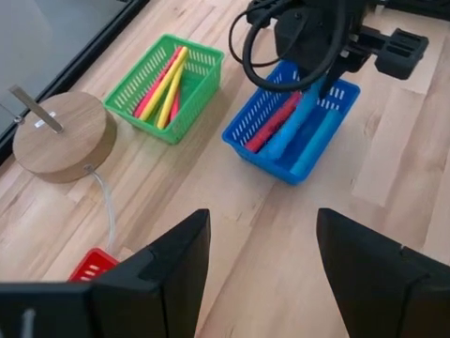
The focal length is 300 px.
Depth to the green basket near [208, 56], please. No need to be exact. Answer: 0.45 metres
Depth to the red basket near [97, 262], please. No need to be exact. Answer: 0.33 metres
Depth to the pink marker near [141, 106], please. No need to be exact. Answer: 0.45 metres
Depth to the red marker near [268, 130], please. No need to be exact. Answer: 0.41 metres
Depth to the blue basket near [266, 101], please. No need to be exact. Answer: 0.42 metres
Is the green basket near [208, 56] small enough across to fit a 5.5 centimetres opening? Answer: no
